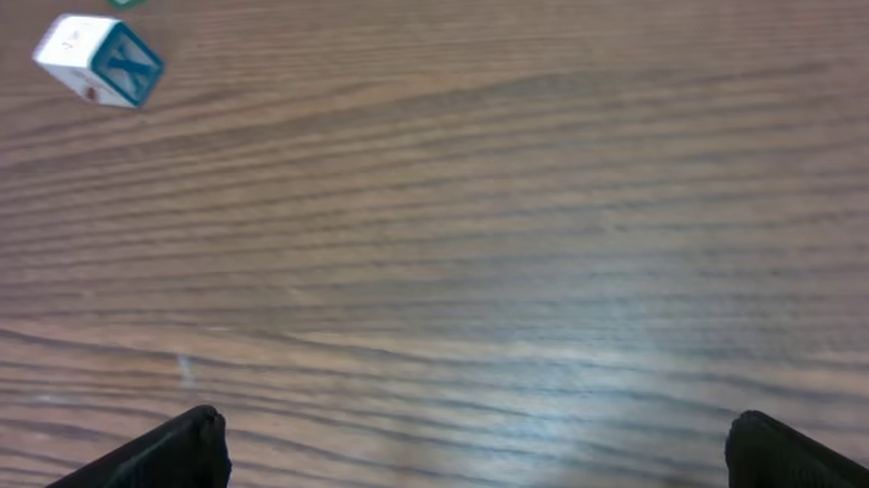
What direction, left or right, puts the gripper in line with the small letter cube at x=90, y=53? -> left
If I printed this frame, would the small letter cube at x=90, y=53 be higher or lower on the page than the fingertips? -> higher
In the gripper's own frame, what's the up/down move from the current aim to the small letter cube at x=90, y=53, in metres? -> 0.059 m up
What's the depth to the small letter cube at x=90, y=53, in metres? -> 0.224 m
